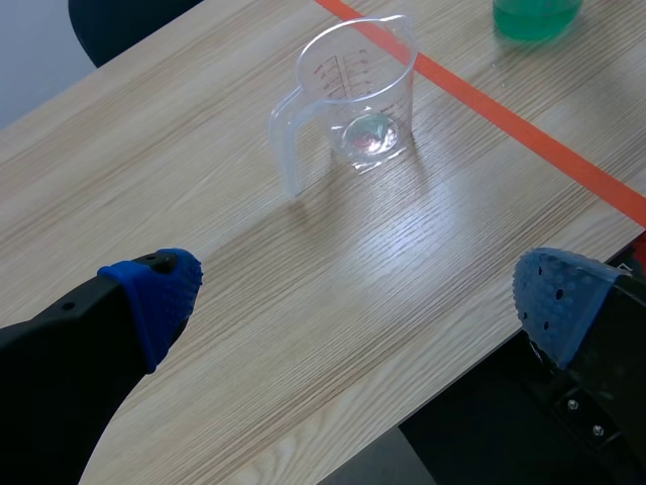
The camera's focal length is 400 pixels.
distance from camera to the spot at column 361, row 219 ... 328 mm
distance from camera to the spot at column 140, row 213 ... 397 mm
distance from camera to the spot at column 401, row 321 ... 281 mm
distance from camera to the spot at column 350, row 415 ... 261 mm
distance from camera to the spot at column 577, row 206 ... 286 mm
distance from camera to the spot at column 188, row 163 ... 413 mm
